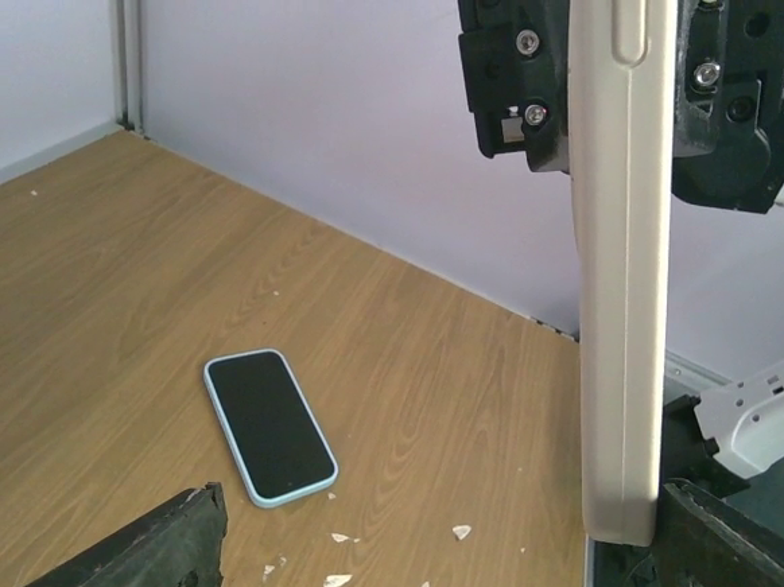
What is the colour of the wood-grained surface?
Brown
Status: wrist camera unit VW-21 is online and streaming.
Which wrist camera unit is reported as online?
VW-21
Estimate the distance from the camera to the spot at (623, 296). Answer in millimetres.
78 mm
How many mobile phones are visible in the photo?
One mobile phone
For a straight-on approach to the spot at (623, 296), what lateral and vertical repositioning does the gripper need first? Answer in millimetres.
28 mm right, then 43 mm up
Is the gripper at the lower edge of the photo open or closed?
The gripper is open.
